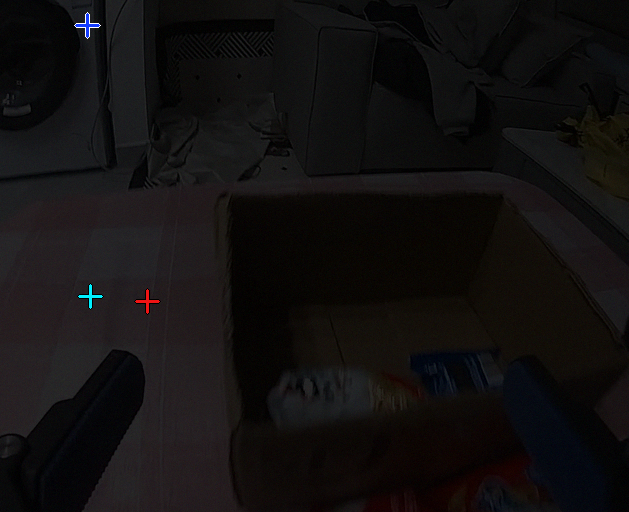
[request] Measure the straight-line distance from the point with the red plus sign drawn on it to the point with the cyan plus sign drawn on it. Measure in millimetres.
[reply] 61 millimeters.
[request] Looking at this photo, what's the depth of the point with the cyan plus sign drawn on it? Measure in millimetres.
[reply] 376 millimeters.
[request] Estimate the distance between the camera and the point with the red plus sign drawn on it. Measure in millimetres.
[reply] 382 millimeters.
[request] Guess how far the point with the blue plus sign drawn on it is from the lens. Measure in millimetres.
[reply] 1346 millimeters.
